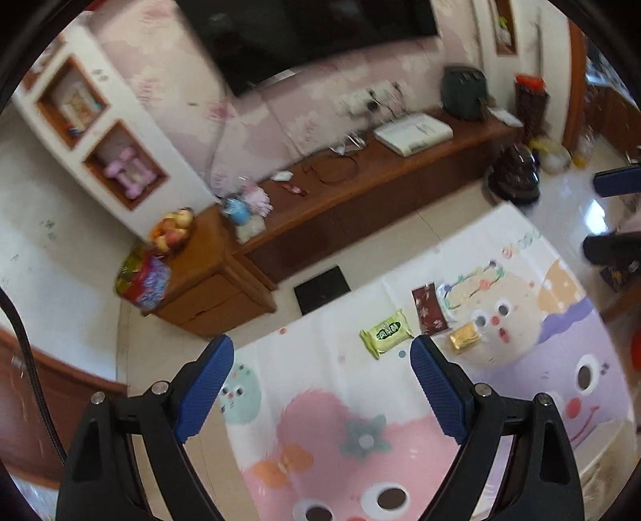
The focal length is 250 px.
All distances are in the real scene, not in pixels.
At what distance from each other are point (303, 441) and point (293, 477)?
6.6 centimetres

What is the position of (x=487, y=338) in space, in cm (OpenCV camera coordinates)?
(23.9, 9.4, 28.2)

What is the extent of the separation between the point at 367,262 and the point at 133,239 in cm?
239.6

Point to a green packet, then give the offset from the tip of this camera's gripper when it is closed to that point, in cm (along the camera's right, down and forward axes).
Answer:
[386,332], offset (9.4, 5.0, 19.8)

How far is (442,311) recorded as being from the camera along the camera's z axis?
30.6 cm

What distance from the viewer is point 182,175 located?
909mm

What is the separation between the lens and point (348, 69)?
852 millimetres

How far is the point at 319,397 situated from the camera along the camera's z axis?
0.33 meters

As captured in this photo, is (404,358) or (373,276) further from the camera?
(373,276)

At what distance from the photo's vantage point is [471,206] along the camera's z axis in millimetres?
1124

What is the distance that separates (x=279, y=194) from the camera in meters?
1.08

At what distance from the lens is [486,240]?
0.35m

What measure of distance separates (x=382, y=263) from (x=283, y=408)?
91.4 centimetres

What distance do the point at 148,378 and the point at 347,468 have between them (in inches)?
65.14

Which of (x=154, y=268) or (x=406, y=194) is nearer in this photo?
(x=154, y=268)

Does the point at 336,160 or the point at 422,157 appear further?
the point at 336,160

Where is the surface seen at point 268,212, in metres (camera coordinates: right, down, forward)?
(-0.221, -0.260, 1.039)

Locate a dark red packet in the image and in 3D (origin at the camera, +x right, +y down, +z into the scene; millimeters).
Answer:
(429, 309), at (155, 52, 321)

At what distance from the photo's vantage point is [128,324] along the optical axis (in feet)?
5.33

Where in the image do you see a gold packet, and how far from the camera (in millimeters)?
(464, 338), 281 millimeters
